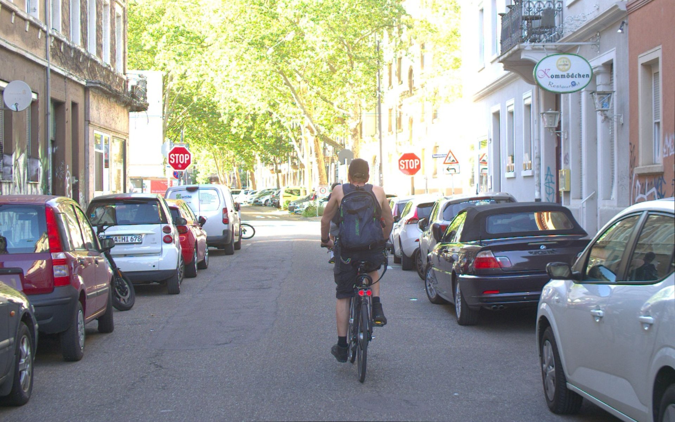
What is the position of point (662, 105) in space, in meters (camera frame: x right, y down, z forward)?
(5.44, -1.67, 20.01)

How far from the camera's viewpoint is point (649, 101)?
20.3m

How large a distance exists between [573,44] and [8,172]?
11.5 metres

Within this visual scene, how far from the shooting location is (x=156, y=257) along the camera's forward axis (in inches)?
709

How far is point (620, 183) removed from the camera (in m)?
22.9

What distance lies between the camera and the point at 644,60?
2049 cm

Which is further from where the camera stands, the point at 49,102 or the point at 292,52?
the point at 292,52

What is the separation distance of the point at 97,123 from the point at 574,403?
27517 millimetres

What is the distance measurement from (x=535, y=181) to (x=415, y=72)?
1882 inches

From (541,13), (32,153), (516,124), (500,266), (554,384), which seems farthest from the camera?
(516,124)

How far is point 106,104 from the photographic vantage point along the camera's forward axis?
114 feet

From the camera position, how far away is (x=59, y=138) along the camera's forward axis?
94.7 feet

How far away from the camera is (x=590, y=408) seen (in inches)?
321

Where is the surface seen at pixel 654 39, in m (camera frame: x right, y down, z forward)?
(5.28, -2.74, 19.91)

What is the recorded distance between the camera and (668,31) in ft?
62.6

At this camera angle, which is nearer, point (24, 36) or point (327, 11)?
point (24, 36)

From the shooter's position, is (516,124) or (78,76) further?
(516,124)

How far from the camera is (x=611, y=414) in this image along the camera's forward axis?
7159 millimetres

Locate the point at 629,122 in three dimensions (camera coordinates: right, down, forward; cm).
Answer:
(528, -149, 2158)

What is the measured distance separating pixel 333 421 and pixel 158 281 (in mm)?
10433

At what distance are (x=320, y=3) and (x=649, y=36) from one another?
141 feet

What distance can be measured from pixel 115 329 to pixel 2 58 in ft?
40.8

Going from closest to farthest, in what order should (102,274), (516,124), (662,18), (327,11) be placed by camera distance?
1. (102,274)
2. (662,18)
3. (516,124)
4. (327,11)
